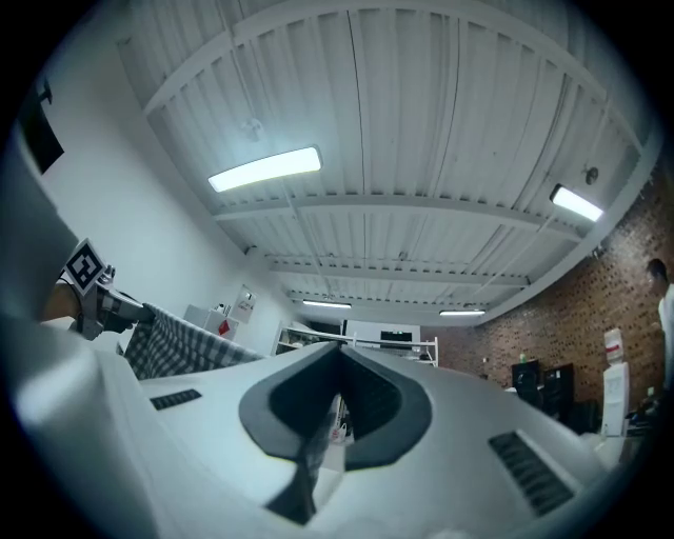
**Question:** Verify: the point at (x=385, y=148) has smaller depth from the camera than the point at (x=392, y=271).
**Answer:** Yes.

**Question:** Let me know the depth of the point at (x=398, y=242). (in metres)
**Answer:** The range from the camera to the point at (x=398, y=242) is 2.08 meters.

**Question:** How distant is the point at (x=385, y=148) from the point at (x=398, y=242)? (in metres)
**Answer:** The Euclidean distance from the point at (x=398, y=242) to the point at (x=385, y=148) measures 1.23 meters.

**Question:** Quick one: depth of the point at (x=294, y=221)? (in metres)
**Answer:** From the viewpoint of this photo, the point at (x=294, y=221) is 2.07 meters away.

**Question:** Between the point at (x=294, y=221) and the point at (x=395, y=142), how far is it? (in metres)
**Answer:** The distance from the point at (x=395, y=142) to the point at (x=294, y=221) is 1.53 meters.

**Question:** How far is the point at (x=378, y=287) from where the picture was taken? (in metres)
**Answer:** The camera sees the point at (x=378, y=287) at a depth of 3.38 meters.

